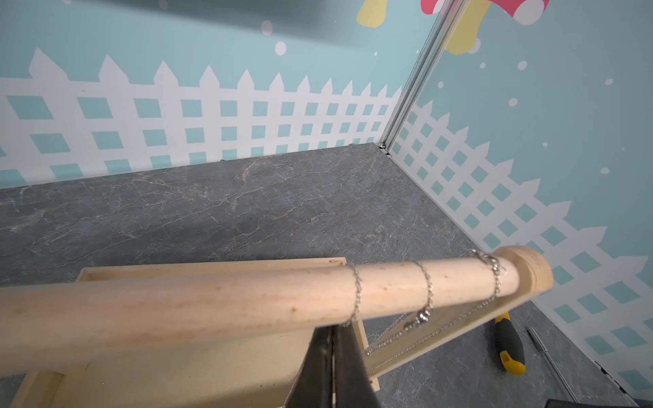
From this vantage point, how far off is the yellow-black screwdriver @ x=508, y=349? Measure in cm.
33.7 cm
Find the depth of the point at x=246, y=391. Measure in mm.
239 mm
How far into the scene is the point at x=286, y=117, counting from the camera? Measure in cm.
50.7 cm
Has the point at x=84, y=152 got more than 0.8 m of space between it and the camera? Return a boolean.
false
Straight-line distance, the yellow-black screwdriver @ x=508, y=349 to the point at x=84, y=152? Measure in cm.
70.0 cm
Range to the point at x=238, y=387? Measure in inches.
9.4 in
